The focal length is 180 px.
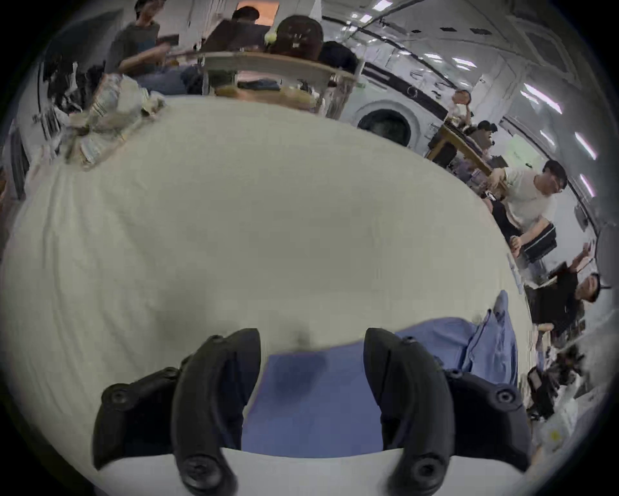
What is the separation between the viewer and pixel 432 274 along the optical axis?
0.822ft

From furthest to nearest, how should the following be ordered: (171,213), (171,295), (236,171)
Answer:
(236,171) → (171,213) → (171,295)

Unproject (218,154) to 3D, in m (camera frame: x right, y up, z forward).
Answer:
(-0.150, 0.154, 0.253)

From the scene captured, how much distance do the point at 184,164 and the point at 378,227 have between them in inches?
12.42

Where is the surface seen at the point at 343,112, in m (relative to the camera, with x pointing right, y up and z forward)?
(0.181, 0.720, 0.793)

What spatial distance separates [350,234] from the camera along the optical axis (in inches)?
9.34

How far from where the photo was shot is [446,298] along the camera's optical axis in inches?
9.19

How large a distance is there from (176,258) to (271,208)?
0.412 feet

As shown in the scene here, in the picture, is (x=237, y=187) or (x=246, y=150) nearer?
(x=237, y=187)

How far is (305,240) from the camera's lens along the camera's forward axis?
0.211 m

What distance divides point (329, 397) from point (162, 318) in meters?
0.163

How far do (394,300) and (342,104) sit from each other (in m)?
1.002

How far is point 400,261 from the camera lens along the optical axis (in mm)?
241

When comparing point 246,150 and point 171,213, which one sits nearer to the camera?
point 171,213

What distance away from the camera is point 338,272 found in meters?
0.201

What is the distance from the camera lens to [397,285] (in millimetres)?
217

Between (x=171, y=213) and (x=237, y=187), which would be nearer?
(x=171, y=213)

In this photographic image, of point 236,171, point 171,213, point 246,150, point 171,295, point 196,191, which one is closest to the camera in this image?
point 171,295

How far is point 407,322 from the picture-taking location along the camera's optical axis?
193mm

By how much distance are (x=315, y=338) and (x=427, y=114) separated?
119.2cm

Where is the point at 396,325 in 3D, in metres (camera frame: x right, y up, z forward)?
(0.100, -0.089, 0.187)

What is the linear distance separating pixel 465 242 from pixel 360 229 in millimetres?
333

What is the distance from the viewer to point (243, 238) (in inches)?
7.41
